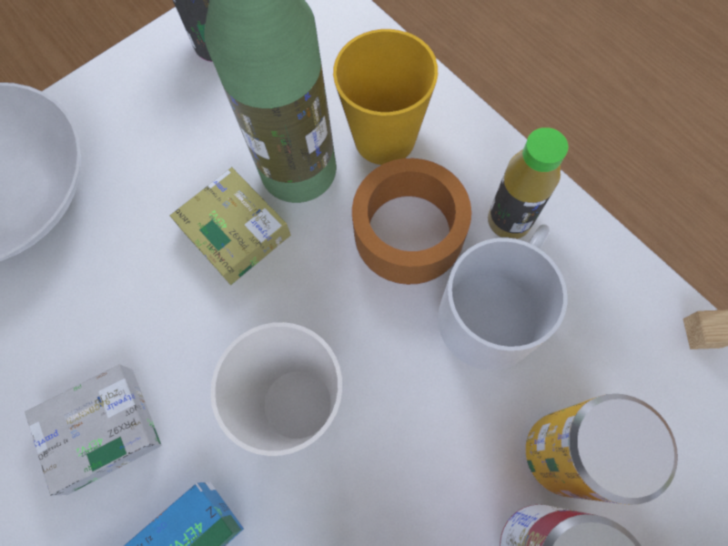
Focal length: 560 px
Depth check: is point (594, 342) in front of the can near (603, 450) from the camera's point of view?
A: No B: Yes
A: No
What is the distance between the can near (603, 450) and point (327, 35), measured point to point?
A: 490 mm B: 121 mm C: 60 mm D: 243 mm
A: 490 mm
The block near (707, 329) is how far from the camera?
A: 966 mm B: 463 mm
B: 463 mm
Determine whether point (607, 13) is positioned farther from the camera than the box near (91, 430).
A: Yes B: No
A: Yes
